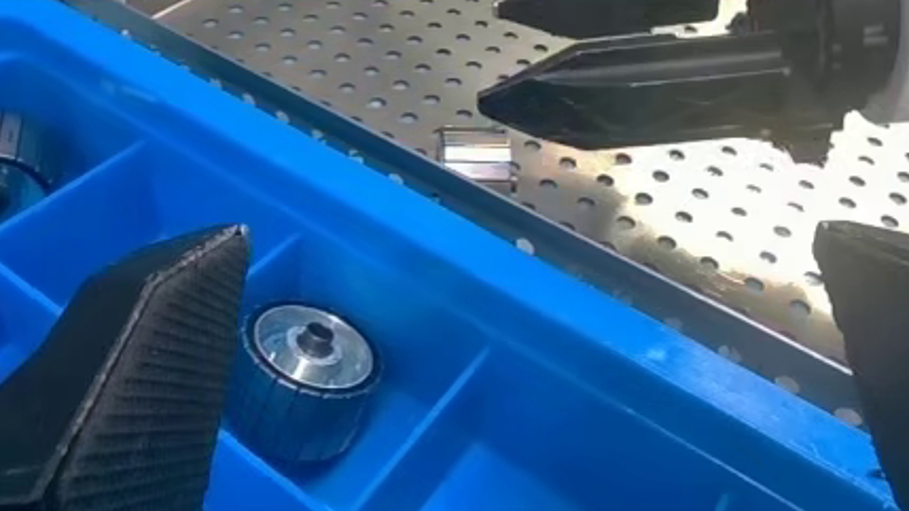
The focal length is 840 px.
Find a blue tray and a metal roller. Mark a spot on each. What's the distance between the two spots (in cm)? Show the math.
Blue tray: at (571, 499), depth ~ 19.4 cm
Metal roller: at (306, 382), depth ~ 18.9 cm
Difference in the image plane ~ 6.7 cm
Depth difference = 19.4 - 18.9 = 0.5 cm
Straight-line distance = sqrt(difference in the image plane**2 + depth difference**2) = sqrt(6.7**2 + 0.5**2) = 6.7 cm
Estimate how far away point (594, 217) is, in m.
0.279
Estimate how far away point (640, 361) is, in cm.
17.0
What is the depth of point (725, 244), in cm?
27.5
